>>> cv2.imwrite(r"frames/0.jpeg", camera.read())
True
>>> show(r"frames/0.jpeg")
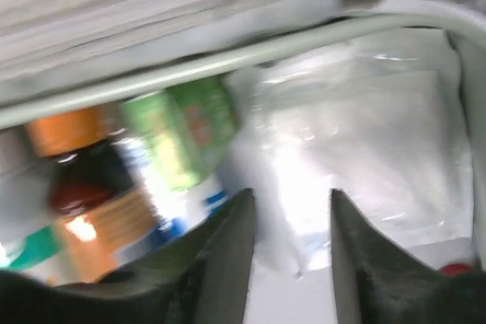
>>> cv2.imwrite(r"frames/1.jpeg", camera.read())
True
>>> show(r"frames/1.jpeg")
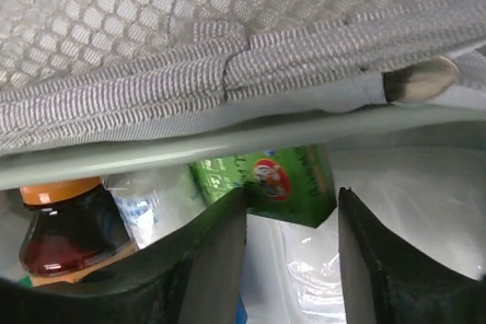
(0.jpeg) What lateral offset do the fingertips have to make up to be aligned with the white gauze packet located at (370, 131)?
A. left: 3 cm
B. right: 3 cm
B
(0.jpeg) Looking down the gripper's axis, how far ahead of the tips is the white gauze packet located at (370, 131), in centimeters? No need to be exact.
5 cm
